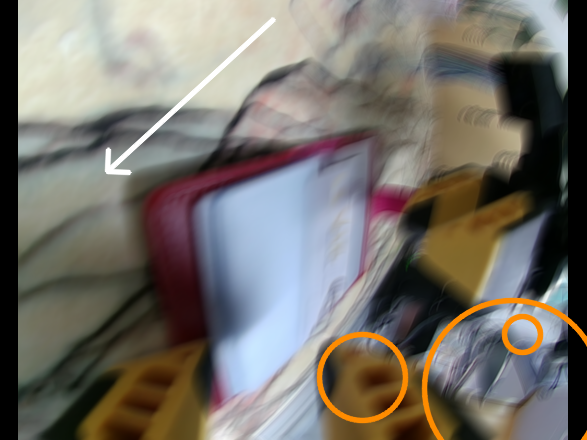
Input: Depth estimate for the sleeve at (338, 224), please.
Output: About 139 millimeters from the camera.
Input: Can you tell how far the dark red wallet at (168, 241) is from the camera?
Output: It's about 67 millimeters away.
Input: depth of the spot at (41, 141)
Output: Close to 43 millimeters.
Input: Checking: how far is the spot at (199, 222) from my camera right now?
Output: I'd estimate 71 millimeters.
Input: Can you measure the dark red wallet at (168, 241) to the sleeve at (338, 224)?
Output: Estimated: 93 millimeters.
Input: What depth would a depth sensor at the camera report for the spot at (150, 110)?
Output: Close to 62 millimeters.
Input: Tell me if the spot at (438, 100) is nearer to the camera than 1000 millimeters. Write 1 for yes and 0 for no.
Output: 1
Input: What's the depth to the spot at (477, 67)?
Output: Roughly 313 millimeters from the viewpoint.
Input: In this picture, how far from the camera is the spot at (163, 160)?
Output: I'd estimate 69 millimeters.
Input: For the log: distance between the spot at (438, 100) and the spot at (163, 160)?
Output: Approximately 625 millimeters.
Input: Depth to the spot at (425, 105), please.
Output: It's about 353 millimeters away.
